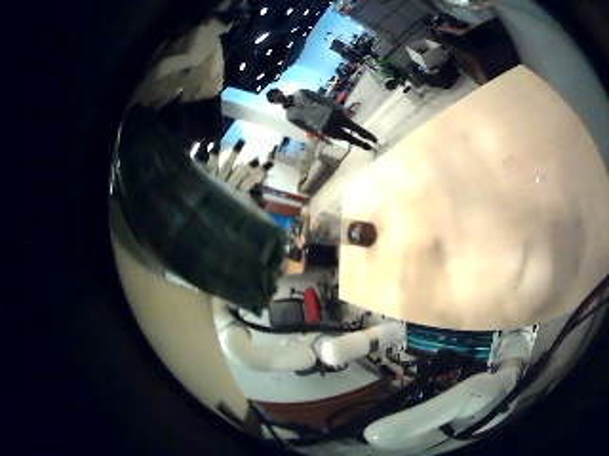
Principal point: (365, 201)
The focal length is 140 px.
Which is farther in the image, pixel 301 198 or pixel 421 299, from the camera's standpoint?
pixel 301 198

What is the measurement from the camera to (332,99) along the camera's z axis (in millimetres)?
1515

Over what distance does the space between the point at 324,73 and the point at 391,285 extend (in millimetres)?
7079

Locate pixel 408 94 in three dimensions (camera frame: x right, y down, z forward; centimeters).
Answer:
(59.9, -149.8, 165.9)

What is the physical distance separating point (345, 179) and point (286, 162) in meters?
2.643

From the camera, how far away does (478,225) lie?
319 mm

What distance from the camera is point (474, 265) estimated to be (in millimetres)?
296

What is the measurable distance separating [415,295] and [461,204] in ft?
1.073

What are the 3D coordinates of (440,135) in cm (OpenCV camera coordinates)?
(28.8, -24.9, 47.9)

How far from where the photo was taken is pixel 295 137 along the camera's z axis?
3344mm

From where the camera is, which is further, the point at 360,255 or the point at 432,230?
the point at 360,255

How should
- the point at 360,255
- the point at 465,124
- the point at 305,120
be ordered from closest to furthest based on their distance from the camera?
the point at 465,124, the point at 360,255, the point at 305,120

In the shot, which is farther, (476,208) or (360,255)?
(360,255)

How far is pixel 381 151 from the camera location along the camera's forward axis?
2.057 metres

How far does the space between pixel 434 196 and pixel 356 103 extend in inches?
157.98

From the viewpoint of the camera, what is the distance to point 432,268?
0.391 metres

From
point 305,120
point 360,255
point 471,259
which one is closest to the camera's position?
point 471,259

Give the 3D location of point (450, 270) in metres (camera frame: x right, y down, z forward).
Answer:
(0.243, 0.201, 0.347)

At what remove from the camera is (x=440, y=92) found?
4.473 feet

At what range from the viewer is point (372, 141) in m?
2.047

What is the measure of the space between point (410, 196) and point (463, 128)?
324mm

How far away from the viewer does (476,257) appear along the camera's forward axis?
30.0 centimetres

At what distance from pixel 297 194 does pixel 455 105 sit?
441.4cm
